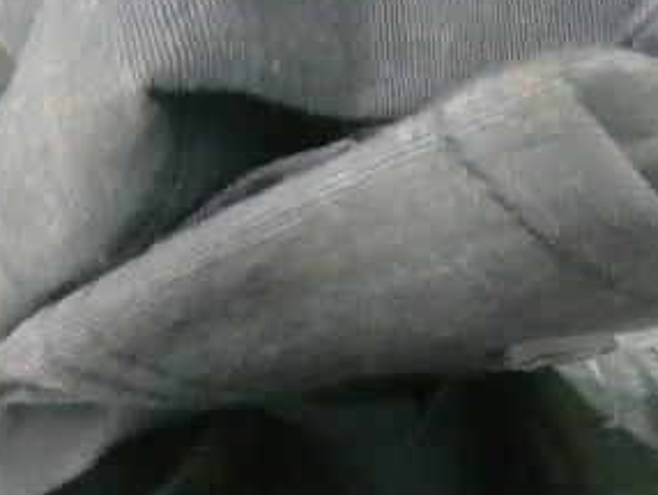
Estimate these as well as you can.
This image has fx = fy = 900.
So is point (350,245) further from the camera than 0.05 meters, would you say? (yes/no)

yes

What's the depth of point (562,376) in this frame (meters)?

I'd say 0.120 meters.

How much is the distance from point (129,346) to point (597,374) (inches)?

The distance is about 2.5 inches.

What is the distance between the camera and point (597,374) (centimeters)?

I'd say 12.4 centimeters.

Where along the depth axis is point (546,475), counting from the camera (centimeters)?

Roughly 9.1 centimeters from the viewpoint.

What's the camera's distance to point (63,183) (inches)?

Around 4.3 inches.

